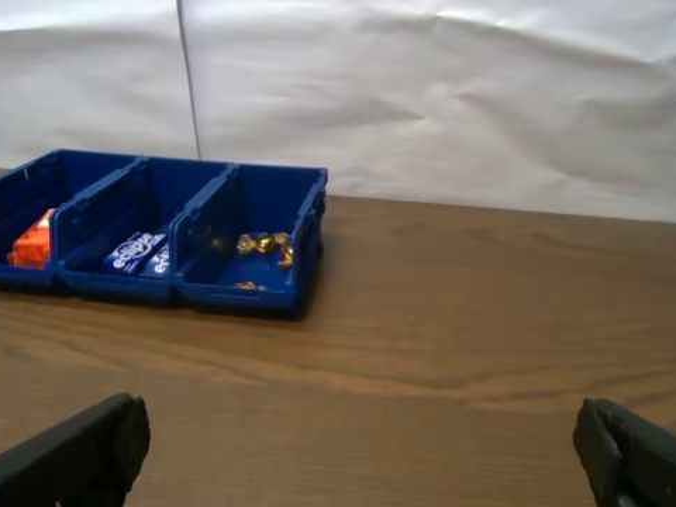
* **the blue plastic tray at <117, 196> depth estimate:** 43.3 cm.
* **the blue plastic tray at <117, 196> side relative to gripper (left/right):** Left.
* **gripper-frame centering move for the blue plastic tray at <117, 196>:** Left 24.1 cm, down 8.0 cm.
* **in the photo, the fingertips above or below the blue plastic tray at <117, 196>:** Below.
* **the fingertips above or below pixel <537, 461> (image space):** Above.
